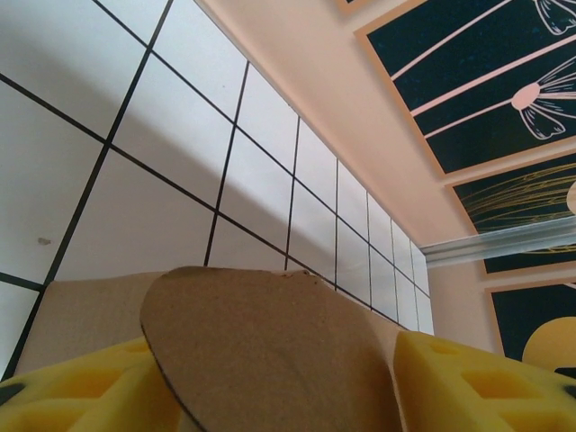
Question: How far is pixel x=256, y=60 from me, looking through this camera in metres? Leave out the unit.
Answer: 0.413

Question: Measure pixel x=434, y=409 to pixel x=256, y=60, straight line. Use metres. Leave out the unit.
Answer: 0.412

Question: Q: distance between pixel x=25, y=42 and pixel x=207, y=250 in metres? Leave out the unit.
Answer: 0.174

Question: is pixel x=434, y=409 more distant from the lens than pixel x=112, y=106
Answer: No

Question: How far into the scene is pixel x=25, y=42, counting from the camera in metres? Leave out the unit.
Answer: 0.207

